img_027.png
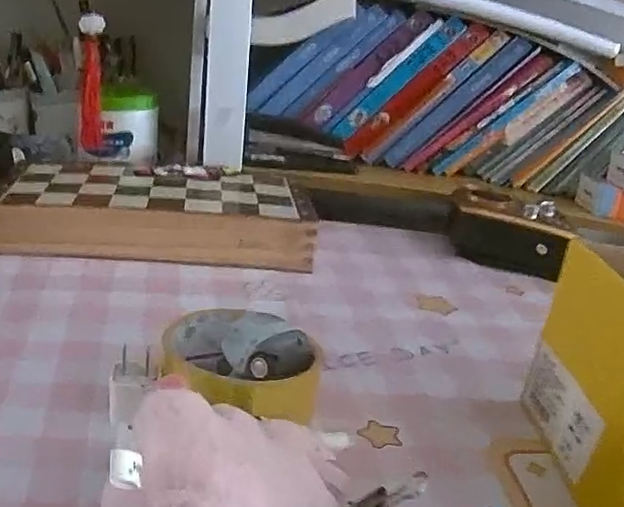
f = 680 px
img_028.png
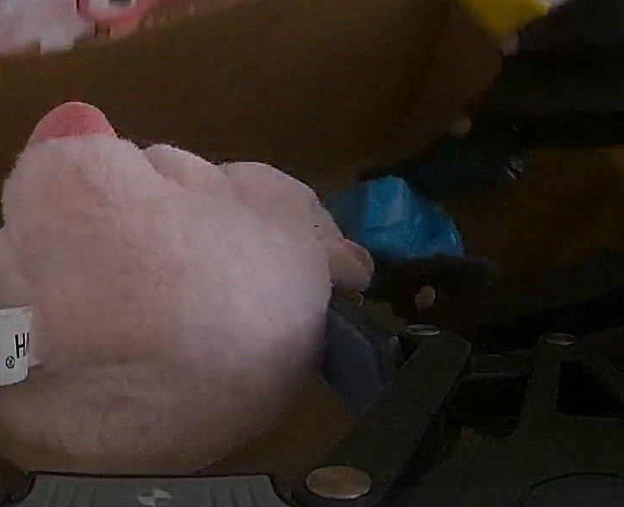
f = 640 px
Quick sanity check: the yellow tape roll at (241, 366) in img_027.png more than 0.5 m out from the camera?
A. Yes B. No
B
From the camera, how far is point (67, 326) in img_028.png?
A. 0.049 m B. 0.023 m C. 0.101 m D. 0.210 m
C
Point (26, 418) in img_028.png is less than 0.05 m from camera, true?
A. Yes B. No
B
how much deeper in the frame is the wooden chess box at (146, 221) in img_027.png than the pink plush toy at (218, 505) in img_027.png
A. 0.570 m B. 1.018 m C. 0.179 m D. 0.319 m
D
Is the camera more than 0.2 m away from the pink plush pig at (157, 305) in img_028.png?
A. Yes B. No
B
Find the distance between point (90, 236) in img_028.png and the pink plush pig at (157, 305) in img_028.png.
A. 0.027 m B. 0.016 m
B
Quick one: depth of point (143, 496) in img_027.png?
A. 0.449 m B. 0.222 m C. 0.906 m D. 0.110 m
B
